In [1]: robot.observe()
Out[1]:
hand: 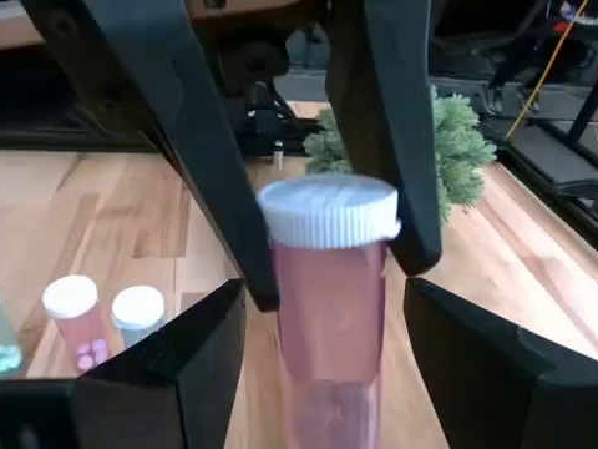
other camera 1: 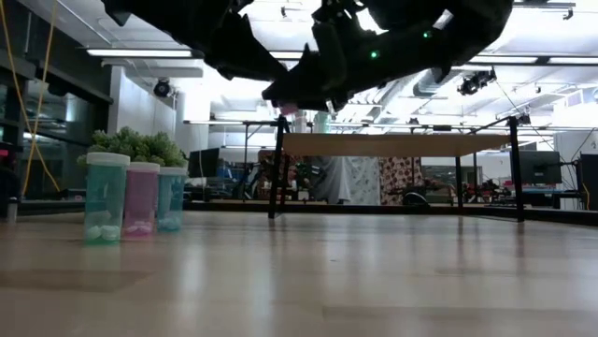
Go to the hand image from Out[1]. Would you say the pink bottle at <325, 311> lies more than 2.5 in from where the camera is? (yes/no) Yes
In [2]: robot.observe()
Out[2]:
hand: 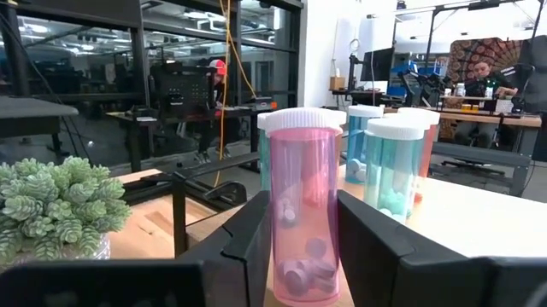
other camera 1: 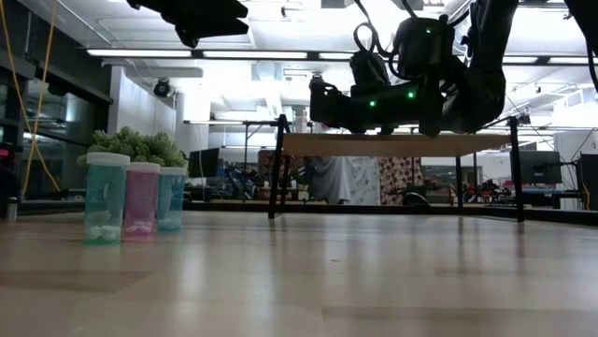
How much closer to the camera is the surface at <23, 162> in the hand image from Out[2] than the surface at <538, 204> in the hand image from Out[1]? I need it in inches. 7.7
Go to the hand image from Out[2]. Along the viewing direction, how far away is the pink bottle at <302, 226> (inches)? 3.6
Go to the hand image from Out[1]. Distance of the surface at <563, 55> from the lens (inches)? 92.4
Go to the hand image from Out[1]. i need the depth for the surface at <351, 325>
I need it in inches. 3.5
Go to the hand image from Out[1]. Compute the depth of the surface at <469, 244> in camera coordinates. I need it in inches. 15.7
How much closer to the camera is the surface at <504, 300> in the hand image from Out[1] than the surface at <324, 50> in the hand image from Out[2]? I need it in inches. 184.3
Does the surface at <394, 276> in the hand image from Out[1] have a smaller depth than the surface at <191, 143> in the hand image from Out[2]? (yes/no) Yes
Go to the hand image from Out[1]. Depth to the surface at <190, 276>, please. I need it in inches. 12.6
